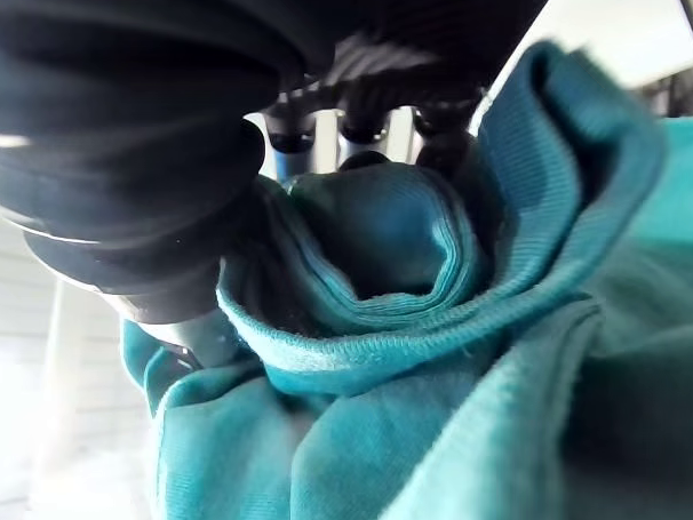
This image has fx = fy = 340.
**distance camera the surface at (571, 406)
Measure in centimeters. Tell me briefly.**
Relative to the camera, the surface at (571, 406) sits at a depth of 6.1 centimeters.

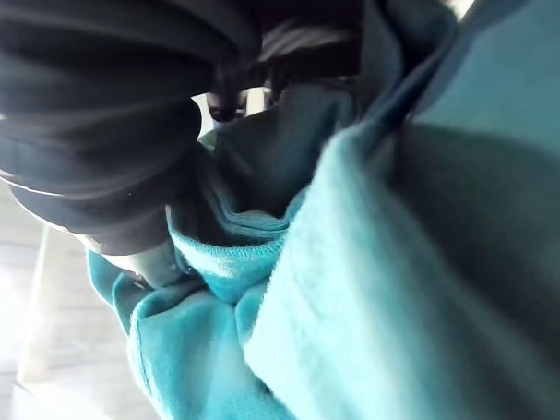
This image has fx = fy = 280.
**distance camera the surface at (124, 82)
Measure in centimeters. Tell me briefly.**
Relative to the camera, the surface at (124, 82) sits at a depth of 4.1 centimeters.

